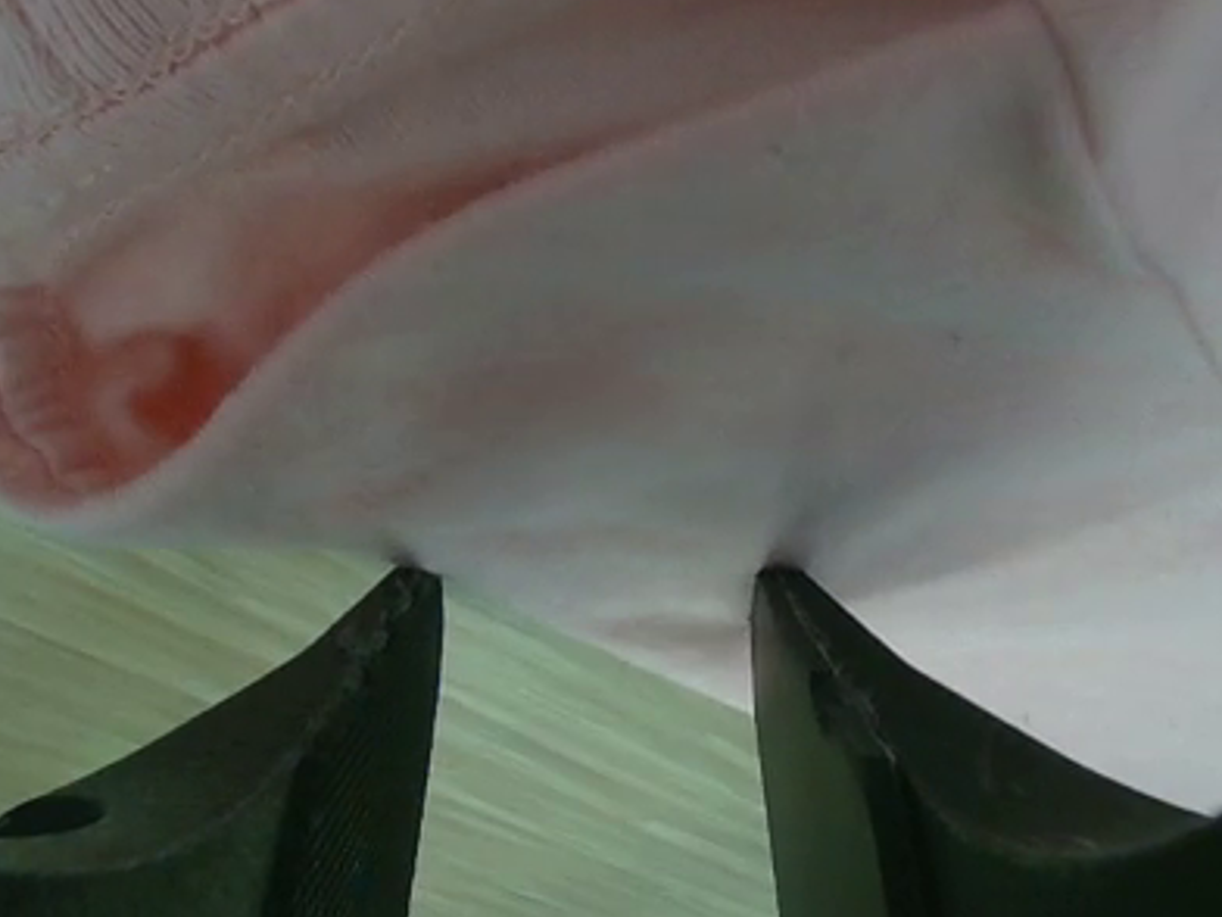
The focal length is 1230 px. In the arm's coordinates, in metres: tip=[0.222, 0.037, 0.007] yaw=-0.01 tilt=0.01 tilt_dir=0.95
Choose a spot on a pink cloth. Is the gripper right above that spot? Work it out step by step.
Pink cloth: pixel (992, 151)
Going straight down, the gripper lands at: (605, 580)
Offset right in the picture ~ 0.030 m
Offset up in the picture ~ 0.068 m
Picture right, in the arm's axes = (cos(yaw), sin(yaw)) = (cos(-0.01), sin(-0.01)) = (1.000, -0.010)
Picture up, in the arm's axes = (-sin(yaw), cos(yaw)) = (0.010, 1.000)
Move = offset right * picture right + offset up * picture up = 0.030 * (1.000, -0.010) + 0.068 * (0.010, 1.000) = (0.031, 0.068) m
Goal = tip + move = (0.222, 0.037) + (0.031, 0.068) = (0.253, 0.105) m
Length of the move = sqrt(0.031**2 + 0.068**2) = 0.075 m
Lined up (within 0.02 m)? 0.075 >= 0.02, so no
